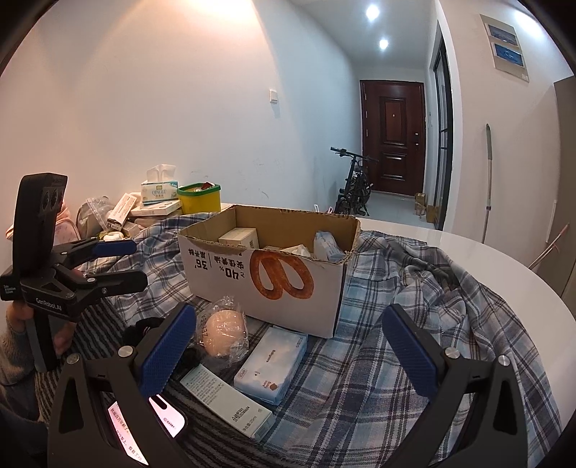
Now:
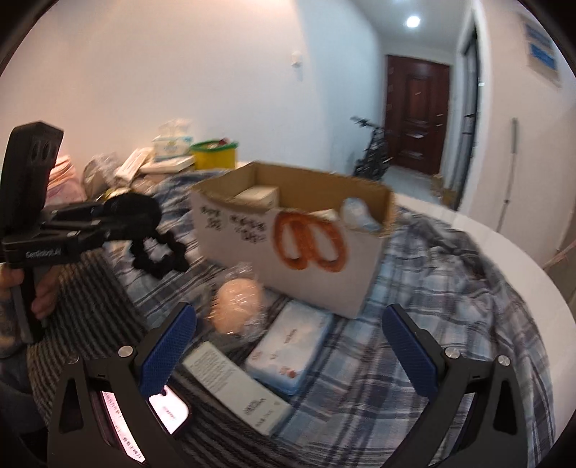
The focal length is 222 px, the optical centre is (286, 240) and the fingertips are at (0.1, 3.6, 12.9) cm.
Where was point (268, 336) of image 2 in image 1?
[251, 356]
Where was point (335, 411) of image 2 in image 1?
[315, 417]
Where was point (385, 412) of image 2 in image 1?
[363, 416]
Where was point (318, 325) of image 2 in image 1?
[295, 346]
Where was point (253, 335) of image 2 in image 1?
[238, 356]
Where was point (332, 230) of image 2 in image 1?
[298, 264]
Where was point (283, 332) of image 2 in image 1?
[264, 352]
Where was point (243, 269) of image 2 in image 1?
[227, 302]
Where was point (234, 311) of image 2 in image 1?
[221, 336]
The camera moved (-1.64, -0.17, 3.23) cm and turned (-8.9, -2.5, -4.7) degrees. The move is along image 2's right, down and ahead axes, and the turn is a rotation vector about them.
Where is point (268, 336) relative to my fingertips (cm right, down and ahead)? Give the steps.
Same point in image 1: (251, 356)
Lens distortion: too large to triangulate
Estimated depth: about 16.4 cm
Right of the camera: about -1.5 cm
Down from the camera: about 7.5 cm
Offset = (right, down, depth) - fingertips = (-1.5, 7.5, 16.4) - (0.1, 3.6, 12.9) = (-1.6, 3.9, 3.5) cm
Would closing now pinch that exact spot? no
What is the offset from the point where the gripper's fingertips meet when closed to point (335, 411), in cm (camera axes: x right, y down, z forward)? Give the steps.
Same point in image 1: (315, 417)
Lens distortion: too large to triangulate
Estimated depth: about 12.2 cm
Right of the camera: about 3.5 cm
Down from the camera: about 12.3 cm
Offset = (right, down, depth) - fingertips = (3.5, 12.3, 12.2) - (0.1, 3.6, 12.9) = (3.4, 8.7, -0.7) cm
Would closing now pinch that exact spot? no
